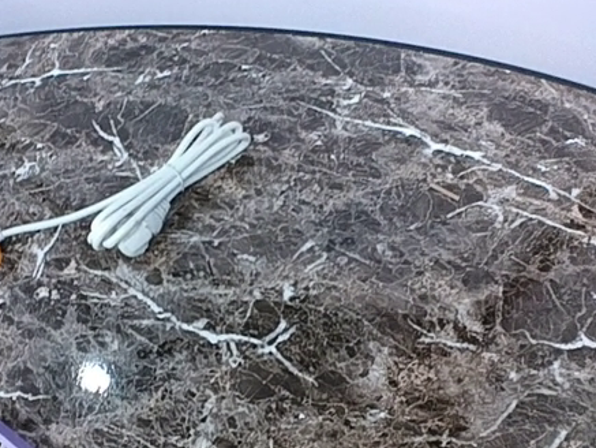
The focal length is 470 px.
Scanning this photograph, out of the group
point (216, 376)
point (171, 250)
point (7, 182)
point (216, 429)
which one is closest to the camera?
point (216, 429)

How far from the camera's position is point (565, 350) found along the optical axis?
34.5 cm

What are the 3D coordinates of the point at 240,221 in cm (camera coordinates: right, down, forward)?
(-5.0, -0.2, 41.0)

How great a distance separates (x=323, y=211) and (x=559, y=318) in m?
0.23

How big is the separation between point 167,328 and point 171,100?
258 millimetres

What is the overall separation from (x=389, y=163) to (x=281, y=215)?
0.12 meters

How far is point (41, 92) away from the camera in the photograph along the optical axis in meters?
0.52

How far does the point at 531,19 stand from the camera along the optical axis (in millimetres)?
479

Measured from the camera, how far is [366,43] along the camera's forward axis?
1.740ft

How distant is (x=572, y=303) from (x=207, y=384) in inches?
12.60

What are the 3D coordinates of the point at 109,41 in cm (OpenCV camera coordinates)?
(-24.2, -24.8, 55.6)

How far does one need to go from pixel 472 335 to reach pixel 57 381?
13.57 inches

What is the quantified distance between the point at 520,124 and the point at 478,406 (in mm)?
300

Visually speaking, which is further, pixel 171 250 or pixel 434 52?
pixel 434 52

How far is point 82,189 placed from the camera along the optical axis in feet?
1.43

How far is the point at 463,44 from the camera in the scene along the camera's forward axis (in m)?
0.53

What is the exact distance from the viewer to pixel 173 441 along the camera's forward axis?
1.035ft

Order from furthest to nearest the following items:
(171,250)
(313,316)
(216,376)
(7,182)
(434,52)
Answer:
(434,52) > (7,182) > (171,250) > (313,316) > (216,376)

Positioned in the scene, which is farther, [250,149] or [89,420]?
[250,149]

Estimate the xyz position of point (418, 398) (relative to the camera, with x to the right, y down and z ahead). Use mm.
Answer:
(94, 129, 331)

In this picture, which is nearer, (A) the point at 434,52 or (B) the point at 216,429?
(B) the point at 216,429

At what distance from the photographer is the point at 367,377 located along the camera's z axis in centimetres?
34.0

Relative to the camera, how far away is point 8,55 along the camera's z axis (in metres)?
0.57
